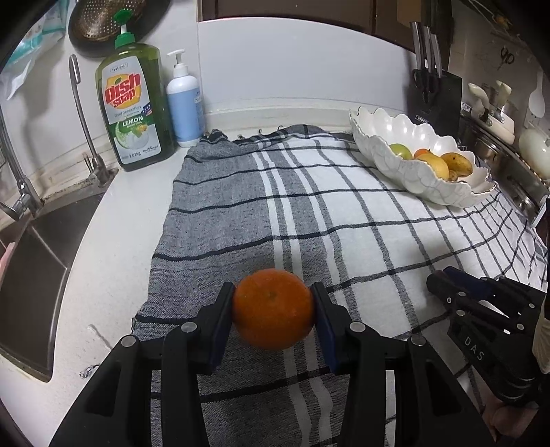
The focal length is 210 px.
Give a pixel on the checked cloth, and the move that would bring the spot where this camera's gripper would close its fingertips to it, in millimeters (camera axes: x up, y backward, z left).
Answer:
(309,213), offset (56, -95, -40)

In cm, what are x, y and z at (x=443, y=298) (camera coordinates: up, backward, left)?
(-5.7, -13.5, -15.0)

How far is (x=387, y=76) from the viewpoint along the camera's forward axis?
355mm

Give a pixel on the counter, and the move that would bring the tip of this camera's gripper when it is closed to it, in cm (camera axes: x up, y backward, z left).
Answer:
[113,241], offset (2.6, -6.9, 18.8)

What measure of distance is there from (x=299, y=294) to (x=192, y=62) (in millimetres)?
429

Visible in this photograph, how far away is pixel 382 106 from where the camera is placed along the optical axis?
420 millimetres

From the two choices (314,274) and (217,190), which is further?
(217,190)

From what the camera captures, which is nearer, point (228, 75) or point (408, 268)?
point (408, 268)

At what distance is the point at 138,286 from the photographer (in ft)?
0.539

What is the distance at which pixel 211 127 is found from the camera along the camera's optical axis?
38.3 centimetres

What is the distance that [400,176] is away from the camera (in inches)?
9.19

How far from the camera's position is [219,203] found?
233 mm

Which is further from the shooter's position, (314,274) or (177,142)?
(177,142)

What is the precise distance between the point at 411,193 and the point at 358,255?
0.489 feet

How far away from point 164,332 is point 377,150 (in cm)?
30.2

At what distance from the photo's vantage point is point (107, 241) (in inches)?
7.85

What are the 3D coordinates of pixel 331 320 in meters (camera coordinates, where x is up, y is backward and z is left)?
(-0.036, -0.080, -0.025)

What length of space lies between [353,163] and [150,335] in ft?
1.128

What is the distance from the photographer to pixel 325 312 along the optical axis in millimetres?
86
